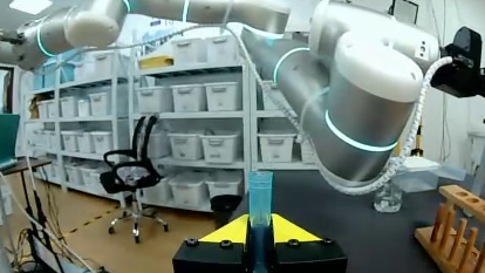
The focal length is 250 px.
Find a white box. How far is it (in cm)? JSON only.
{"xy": [224, 94], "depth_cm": 200.1}
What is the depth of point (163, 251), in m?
1.504
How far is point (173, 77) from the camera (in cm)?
252.6
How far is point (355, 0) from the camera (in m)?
2.252
